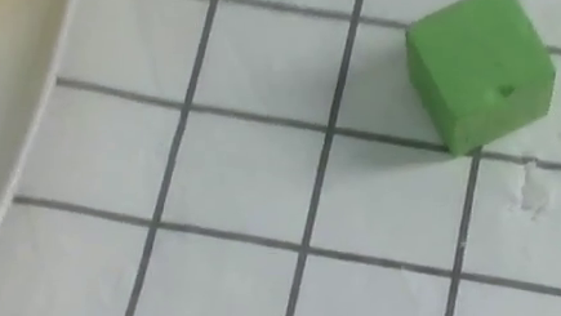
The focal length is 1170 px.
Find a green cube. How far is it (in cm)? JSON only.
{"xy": [479, 59], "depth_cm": 34.5}
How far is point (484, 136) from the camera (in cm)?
36.6
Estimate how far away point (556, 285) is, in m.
0.358
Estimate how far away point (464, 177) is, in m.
0.371
